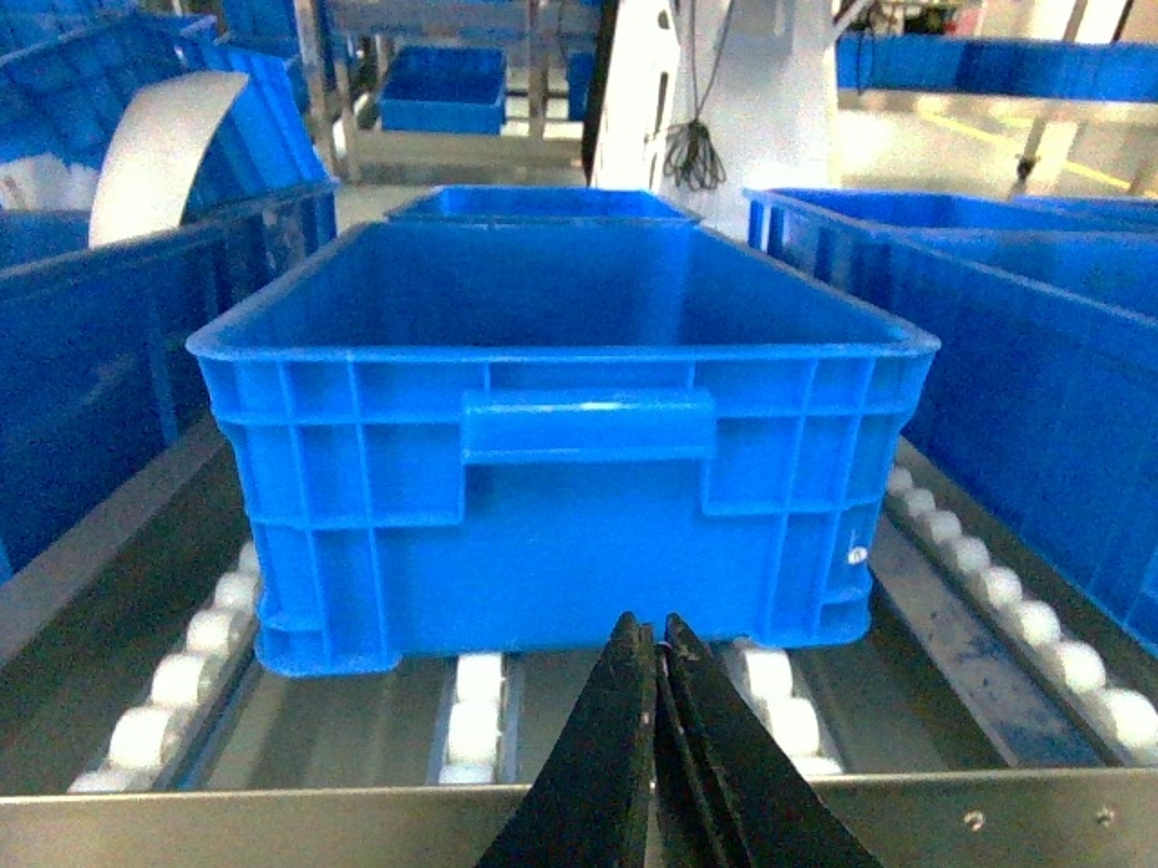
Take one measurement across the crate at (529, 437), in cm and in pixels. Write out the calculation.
Actual size: about 29.2 cm
Edges: (237, 456), (909, 414)
Size in the image = sqrt((909 - 237)^2 + (456 - 414)^2) = 673 px
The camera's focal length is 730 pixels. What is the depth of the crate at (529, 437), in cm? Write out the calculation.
Distance = focal length * actual size / size in the image = 730 * 29.2 / 673 = 31.7 cm
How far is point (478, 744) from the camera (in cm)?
32.3
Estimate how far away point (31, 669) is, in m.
0.35
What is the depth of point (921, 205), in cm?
110.9
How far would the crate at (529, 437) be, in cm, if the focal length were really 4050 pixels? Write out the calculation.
Distance = focal length * actual size / size in the image = 4050 * 29.2 / 673 = 175.7 cm
